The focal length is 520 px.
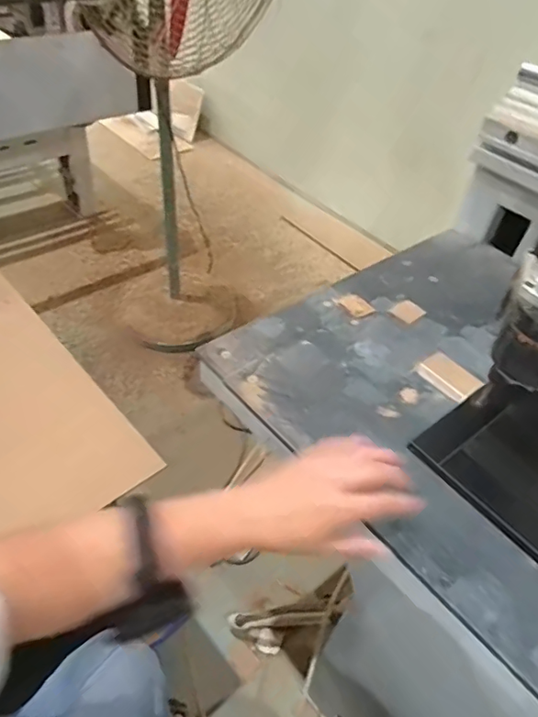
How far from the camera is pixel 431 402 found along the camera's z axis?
623 millimetres

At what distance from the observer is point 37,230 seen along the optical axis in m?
2.15

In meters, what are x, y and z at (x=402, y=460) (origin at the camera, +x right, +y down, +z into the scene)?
(0.119, 0.091, 0.468)

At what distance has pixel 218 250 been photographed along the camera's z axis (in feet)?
6.83

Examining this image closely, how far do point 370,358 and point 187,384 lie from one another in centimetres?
100.3

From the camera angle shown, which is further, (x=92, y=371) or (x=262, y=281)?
(x=262, y=281)

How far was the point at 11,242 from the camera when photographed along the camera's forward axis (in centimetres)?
207.8

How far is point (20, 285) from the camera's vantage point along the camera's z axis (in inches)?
72.38

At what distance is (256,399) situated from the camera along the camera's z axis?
2.001ft

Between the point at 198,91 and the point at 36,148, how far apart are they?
0.87m

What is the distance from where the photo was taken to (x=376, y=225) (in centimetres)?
230.2

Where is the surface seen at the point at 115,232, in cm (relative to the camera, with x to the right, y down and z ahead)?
(-62.5, -51.3, 213.2)

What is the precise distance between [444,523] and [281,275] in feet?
5.30

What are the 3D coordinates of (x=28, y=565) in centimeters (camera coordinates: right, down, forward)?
(-17.4, 14.9, 37.8)

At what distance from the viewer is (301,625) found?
1.14 m

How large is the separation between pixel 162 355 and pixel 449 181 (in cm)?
139.5

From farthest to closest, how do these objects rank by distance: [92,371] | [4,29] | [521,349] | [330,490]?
[4,29]
[92,371]
[521,349]
[330,490]

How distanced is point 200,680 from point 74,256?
154.9 centimetres

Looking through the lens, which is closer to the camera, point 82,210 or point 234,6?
point 234,6

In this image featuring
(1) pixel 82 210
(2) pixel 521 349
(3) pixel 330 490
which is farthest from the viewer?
(1) pixel 82 210

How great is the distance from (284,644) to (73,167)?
6.107ft

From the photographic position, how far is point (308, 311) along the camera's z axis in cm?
72.6

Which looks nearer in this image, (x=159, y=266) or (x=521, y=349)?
(x=521, y=349)
